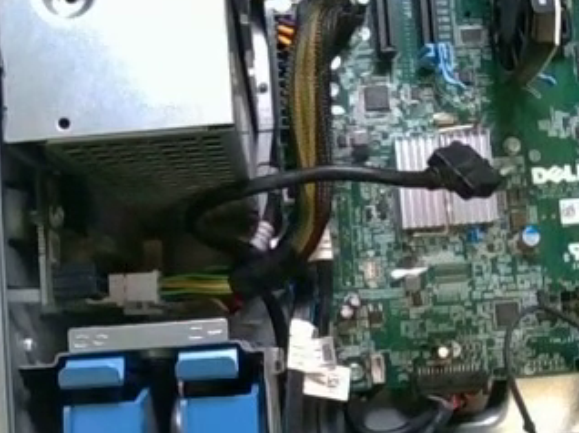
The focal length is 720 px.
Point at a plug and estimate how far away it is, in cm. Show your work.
Location: (463, 171)
Edges: (439, 149), (487, 196)
Span in the image = √((487 − 439)² + (196 − 149)²) = 67 px
Actual span ≈ 2.5 cm
Depth = focal length × actual span / span in the image = 720 × 2.5 / 67 = 26.9 cm
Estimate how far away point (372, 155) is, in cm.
33.7
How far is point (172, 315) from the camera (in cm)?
26.3
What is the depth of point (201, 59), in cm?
19.2
